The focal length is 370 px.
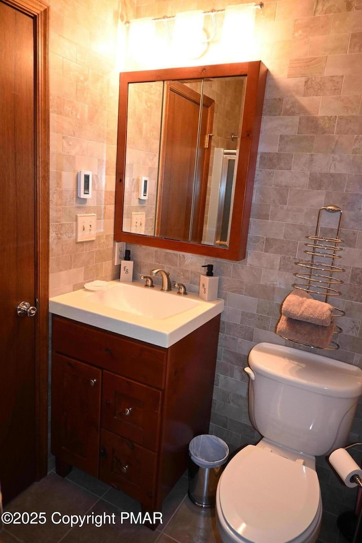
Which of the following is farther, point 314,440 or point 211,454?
point 211,454

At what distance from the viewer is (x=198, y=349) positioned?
1736mm

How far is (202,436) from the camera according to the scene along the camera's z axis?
1.91 meters

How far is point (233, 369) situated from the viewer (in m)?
1.96

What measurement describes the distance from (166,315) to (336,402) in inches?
34.3

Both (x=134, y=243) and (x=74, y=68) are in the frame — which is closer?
(x=74, y=68)

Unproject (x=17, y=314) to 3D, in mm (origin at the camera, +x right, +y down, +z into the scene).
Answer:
(-692, 183, 1567)

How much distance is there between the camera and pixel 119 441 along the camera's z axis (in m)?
1.64

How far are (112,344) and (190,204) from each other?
81 centimetres

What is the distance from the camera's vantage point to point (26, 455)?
175cm

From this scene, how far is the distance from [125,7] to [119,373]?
5.92 ft

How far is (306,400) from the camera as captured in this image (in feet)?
4.95

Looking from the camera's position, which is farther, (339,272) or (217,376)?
(217,376)

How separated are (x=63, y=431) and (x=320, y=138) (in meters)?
1.81

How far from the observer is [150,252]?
6.90ft

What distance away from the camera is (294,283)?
69.1 inches

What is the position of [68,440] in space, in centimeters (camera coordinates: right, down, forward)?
(-54, 82, 179)

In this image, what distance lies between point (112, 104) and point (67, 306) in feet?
3.50

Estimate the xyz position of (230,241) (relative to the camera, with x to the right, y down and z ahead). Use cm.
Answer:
(24, -14, 176)

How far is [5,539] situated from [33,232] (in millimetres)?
1277

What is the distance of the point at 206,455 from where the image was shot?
1.90 metres
